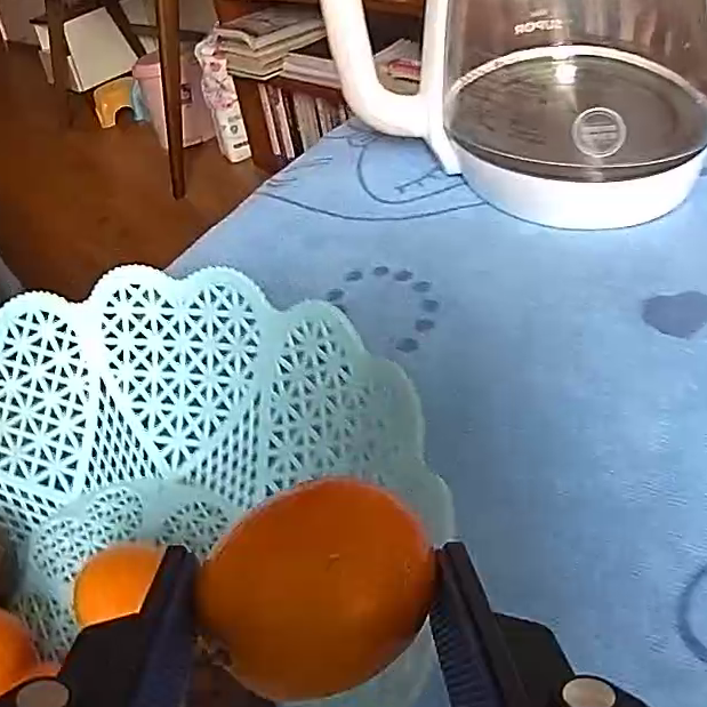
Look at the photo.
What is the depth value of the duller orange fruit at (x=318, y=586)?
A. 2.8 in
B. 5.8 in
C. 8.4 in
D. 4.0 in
D. 4.0 in
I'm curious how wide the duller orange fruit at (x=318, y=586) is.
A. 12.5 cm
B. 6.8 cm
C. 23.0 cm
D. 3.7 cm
D. 3.7 cm
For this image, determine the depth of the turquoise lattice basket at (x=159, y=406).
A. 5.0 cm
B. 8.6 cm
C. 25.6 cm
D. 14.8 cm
C. 25.6 cm
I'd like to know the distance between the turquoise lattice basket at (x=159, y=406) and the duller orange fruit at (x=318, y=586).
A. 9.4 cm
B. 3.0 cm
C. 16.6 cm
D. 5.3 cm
C. 16.6 cm
